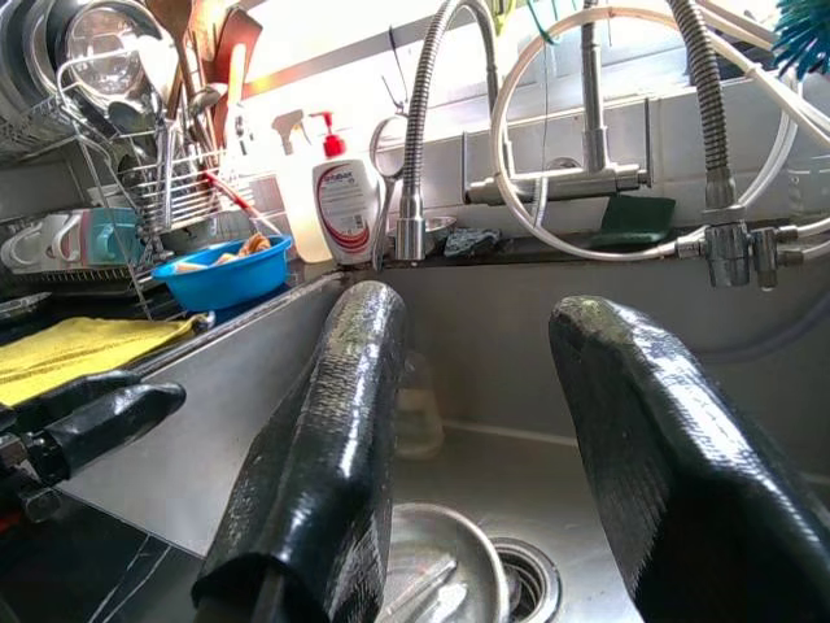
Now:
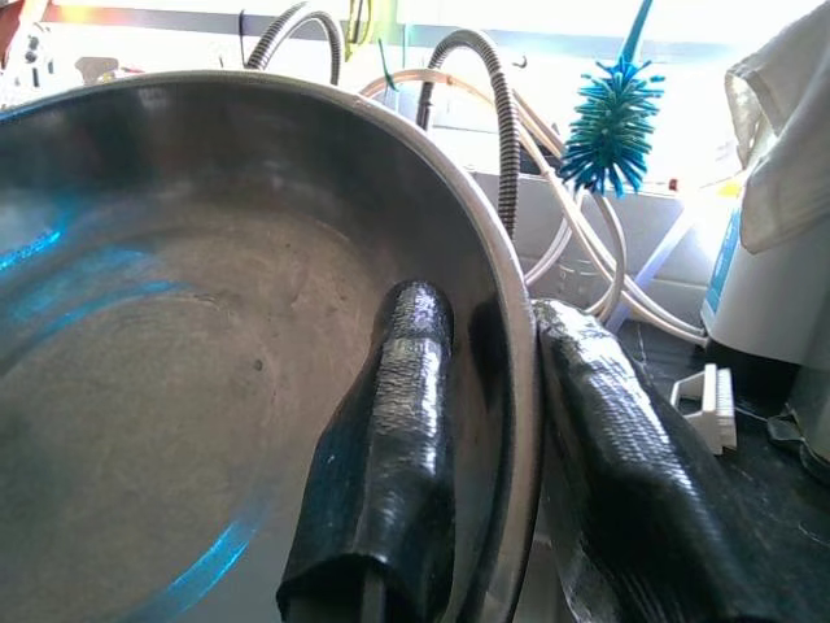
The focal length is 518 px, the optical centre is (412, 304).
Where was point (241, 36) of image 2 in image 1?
[395, 50]
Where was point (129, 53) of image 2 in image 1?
[308, 102]
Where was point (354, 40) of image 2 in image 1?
[501, 11]
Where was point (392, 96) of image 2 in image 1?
[549, 52]
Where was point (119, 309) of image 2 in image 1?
hidden
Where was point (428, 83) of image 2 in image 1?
[588, 25]
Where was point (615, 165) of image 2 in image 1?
out of view
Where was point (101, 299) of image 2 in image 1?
hidden
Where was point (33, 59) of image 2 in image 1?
[241, 133]
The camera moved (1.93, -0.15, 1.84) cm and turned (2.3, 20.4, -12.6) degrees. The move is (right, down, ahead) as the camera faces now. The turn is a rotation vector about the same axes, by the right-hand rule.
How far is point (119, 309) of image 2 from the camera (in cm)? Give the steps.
Match in image 1: hidden, so can't triangulate
Depth by eye ≈ 16.2 cm
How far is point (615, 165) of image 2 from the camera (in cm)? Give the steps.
Match in image 1: out of view, so can't triangulate
Depth by eye ≈ 33.7 cm
